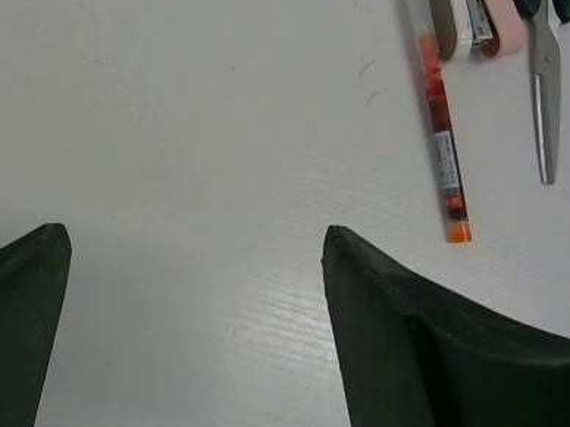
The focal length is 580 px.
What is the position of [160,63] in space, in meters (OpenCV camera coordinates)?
(-0.065, -0.078, 0.290)

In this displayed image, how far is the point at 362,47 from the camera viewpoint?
0.32 meters

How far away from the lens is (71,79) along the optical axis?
0.28m

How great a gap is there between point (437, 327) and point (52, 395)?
22.4 cm

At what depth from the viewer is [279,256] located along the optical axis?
28.8cm

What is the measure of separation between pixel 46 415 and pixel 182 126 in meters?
0.15

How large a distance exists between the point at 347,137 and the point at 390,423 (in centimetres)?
22.0

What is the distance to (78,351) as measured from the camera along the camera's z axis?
0.855ft

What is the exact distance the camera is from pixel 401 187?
1.007 feet

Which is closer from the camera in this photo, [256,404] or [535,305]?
[256,404]

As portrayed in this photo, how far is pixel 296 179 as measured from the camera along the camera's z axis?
29.6 cm

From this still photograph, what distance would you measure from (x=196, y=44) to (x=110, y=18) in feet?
0.15

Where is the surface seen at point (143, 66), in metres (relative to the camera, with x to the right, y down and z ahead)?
(-0.074, -0.076, 0.288)

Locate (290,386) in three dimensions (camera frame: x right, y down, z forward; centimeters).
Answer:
(0.2, 8.1, 27.9)

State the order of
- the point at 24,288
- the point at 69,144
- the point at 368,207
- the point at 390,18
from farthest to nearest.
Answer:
the point at 390,18
the point at 368,207
the point at 69,144
the point at 24,288

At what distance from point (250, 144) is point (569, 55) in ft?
0.64

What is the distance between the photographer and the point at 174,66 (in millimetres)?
292

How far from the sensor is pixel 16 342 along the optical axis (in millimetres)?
109

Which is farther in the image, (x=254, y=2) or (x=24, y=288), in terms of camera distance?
(x=254, y=2)

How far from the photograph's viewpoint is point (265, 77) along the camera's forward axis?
301 millimetres

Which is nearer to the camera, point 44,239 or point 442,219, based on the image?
point 44,239

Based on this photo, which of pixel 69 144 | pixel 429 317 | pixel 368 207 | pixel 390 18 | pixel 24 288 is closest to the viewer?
pixel 429 317

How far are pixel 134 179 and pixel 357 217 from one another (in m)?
0.11
